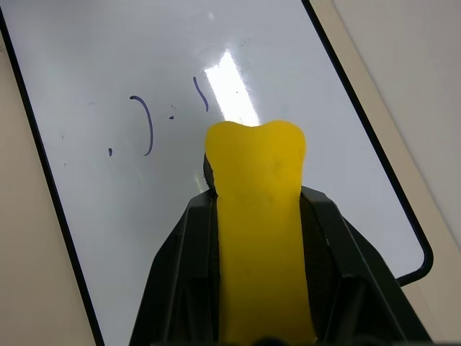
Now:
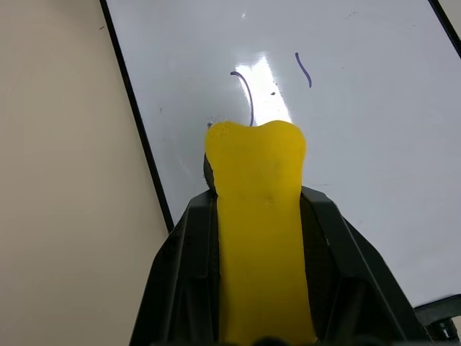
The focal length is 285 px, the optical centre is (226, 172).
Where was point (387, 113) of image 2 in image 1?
hidden
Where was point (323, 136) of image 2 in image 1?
hidden
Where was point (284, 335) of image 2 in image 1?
on the gripper
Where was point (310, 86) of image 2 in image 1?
hidden
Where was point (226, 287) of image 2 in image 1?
on the gripper
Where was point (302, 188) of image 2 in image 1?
on the gripper
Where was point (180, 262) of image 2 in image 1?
on the gripper
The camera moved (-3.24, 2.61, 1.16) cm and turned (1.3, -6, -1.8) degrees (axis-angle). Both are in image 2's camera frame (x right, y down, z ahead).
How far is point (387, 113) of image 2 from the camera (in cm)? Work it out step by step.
Match in image 1: hidden, so can't triangulate
Depth by eye ≈ 17.5 cm
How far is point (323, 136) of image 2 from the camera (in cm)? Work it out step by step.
Match in image 1: hidden, so can't triangulate
Depth by eye ≈ 17.3 cm
